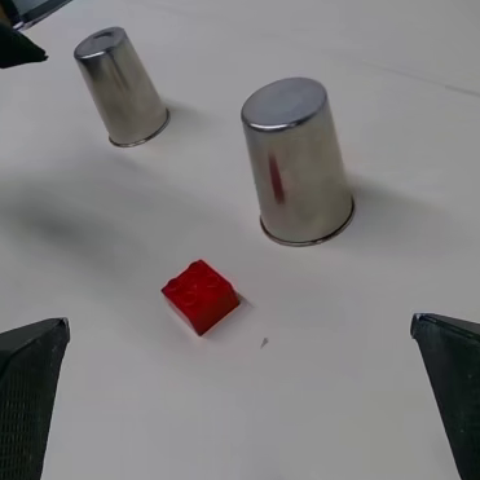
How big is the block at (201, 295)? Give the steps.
Actual size ≈ 3.4 cm
Endpoints: (182, 271), (220, 319)
Size in pixels = √((220 − 182)² + (319 − 271)²) = 61 px
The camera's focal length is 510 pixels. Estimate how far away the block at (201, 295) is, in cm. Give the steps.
Distance from the camera = focal length × actual size / size in pixels = 510 × 3.4 / 61 = 28.4 cm
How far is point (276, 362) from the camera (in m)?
0.251
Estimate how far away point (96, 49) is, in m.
0.385
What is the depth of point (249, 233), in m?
0.314
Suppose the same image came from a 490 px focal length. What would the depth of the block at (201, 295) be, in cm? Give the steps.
Distance from the camera = focal length × actual size / size in pixels = 490 × 3.4 / 61 = 27.3 cm
